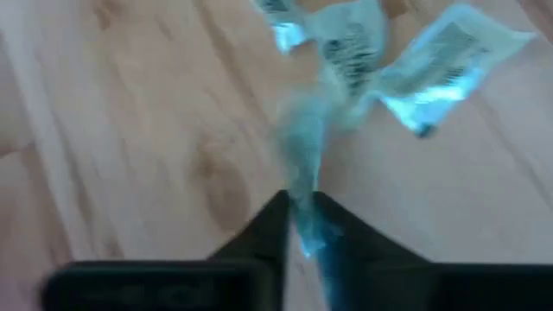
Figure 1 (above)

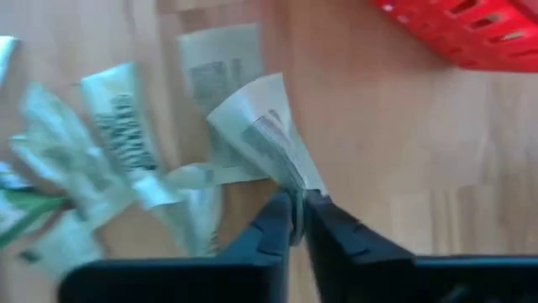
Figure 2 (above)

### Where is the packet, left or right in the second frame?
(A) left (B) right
A

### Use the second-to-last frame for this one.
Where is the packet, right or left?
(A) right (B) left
A

